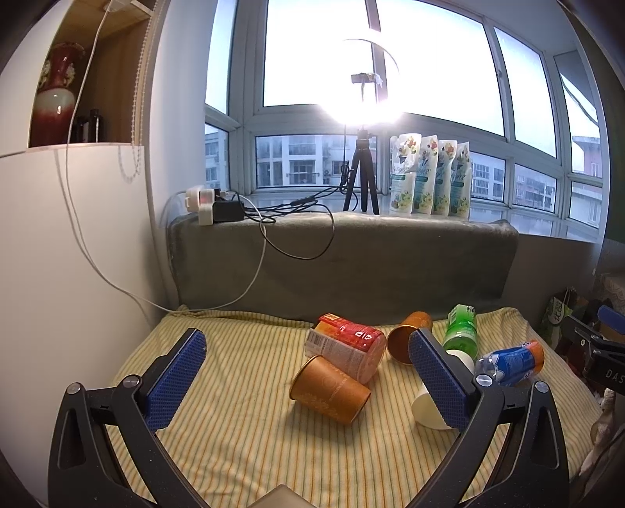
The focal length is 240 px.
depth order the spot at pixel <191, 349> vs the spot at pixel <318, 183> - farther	the spot at pixel <318, 183>
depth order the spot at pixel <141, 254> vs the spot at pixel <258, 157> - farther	the spot at pixel <258, 157>
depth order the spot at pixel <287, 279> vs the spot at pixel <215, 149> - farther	the spot at pixel <215, 149>
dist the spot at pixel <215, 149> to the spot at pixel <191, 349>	1026 millimetres
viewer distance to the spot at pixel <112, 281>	332 millimetres
